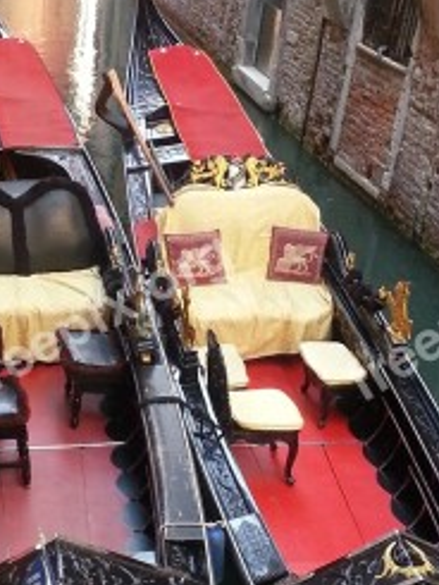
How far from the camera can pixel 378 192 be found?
26.1 feet

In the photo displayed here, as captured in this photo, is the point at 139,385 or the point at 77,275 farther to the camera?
the point at 77,275

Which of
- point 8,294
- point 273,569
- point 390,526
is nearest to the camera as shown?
point 273,569

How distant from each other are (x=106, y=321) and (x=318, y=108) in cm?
518

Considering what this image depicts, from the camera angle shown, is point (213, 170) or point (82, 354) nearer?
point (82, 354)

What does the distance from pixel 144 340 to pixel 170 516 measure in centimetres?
90

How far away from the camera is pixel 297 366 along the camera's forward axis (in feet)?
15.3

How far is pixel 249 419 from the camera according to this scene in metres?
3.78

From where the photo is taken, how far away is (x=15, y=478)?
12.2 ft

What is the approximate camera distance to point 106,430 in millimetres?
4012

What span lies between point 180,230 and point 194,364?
0.85 meters

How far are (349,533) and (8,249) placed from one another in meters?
1.83

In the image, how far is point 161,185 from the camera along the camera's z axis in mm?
5819

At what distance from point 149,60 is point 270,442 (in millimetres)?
3615

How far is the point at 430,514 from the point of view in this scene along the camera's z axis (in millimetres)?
3632

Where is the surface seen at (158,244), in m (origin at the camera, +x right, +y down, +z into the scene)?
(-0.26, -0.19, 4.74)

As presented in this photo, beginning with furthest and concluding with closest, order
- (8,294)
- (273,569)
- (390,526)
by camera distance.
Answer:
(8,294)
(390,526)
(273,569)

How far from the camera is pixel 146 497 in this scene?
12.1 ft

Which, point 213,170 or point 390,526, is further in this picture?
point 213,170

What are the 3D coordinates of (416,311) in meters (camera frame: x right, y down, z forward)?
(1.13, 0.12, 6.64)

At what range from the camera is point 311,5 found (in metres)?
9.37

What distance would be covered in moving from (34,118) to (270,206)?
1999 millimetres

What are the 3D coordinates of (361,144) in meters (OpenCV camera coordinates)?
(1.01, -1.04, 8.30)
